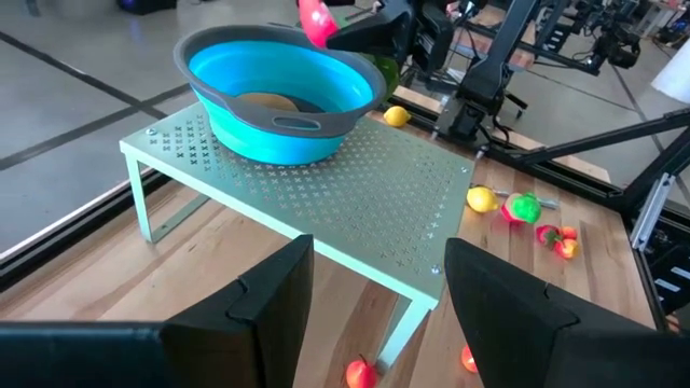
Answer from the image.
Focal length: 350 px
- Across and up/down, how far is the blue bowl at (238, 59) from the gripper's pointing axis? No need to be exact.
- 5 inches left and 3 inches up.
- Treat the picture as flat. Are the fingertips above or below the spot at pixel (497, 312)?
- Above.
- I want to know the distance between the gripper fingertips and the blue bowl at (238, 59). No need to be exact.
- About 14 inches.
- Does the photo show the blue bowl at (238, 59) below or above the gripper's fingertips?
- Above.
